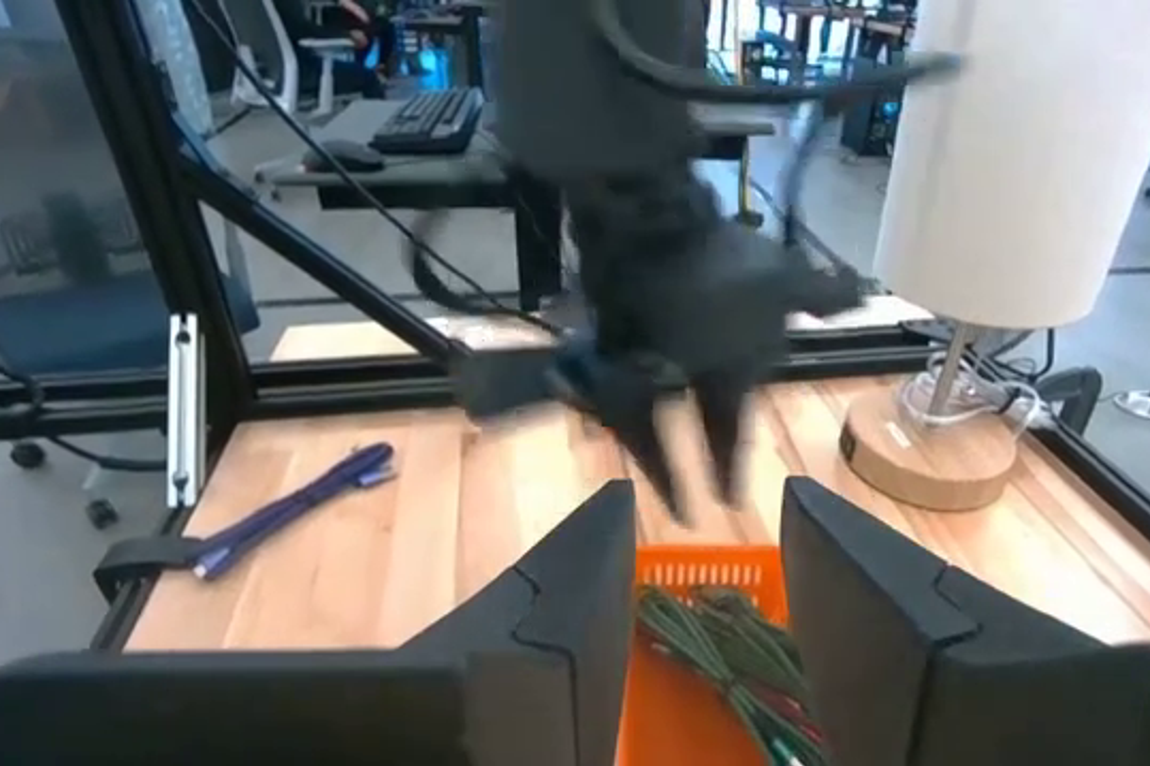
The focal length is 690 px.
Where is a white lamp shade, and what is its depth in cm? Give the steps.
Pixel: (1025, 146)
Opposite edges: (900, 127), (1144, 172)
Apparent size = √((1144 − 900)² + (172 − 127)²) = 248 px
Actual size ≈ 14.9 cm
Depth = focal length × actual size ÷ apparent size = 690 × 14.9 ÷ 248 = 41.5 cm
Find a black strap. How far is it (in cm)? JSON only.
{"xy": [144, 555], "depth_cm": 47.0}
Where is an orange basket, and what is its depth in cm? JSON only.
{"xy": [679, 724], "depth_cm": 38.4}
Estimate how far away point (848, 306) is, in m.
0.310
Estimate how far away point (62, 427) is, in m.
0.589
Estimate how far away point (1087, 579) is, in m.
0.499
